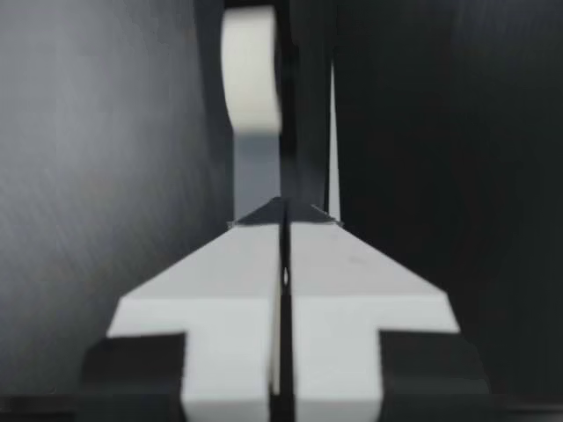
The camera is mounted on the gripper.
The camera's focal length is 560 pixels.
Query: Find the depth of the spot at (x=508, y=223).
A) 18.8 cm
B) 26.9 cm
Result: B) 26.9 cm
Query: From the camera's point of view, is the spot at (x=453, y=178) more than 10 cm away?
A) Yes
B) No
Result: A) Yes
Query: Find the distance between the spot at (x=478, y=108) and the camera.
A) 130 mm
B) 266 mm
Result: B) 266 mm
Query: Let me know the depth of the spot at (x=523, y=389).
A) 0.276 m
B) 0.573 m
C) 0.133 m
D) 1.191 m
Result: A) 0.276 m
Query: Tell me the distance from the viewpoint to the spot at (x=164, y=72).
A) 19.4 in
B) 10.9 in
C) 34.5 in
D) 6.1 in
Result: B) 10.9 in
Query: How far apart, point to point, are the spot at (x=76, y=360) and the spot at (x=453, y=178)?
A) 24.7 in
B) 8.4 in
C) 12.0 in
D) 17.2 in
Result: B) 8.4 in
